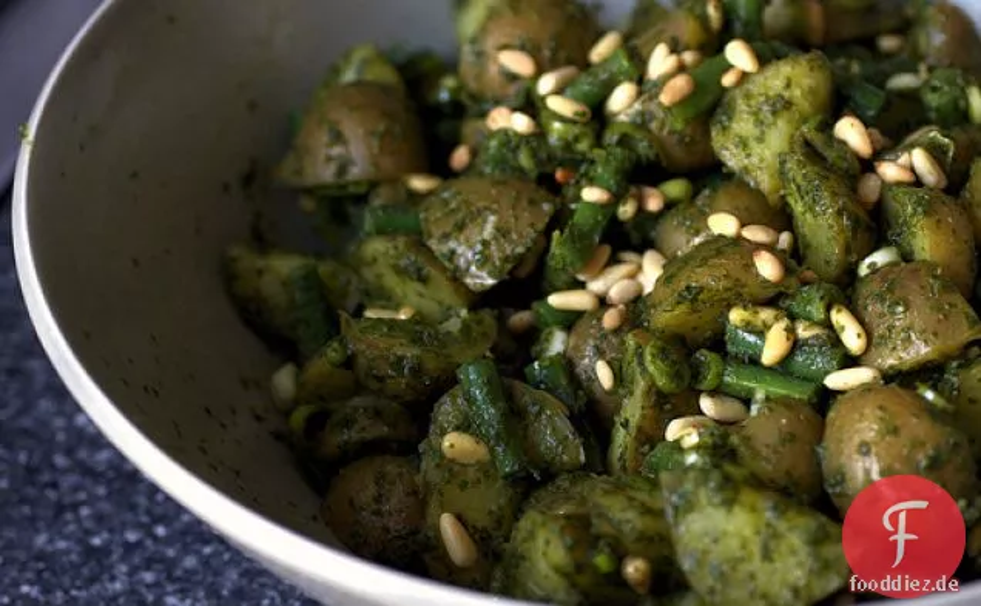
Question: Is the potato skin located at (x=890, y=444) small enough across to fit a 5.3 cm opening?
Answer: Yes

Question: Using depth, how far is the green bean located at (x=798, y=360) from the cut green bean located at (x=492, y=415), in cm?
Answer: 7.6

Question: How wide do my fingers need to spread to hold the green bean located at (x=798, y=360), in cm?
Answer: 0.8

Question: What is the length of the green bean located at (x=798, y=360) at its widest or tallest, whichever is longer, in cm?
Answer: 3.0

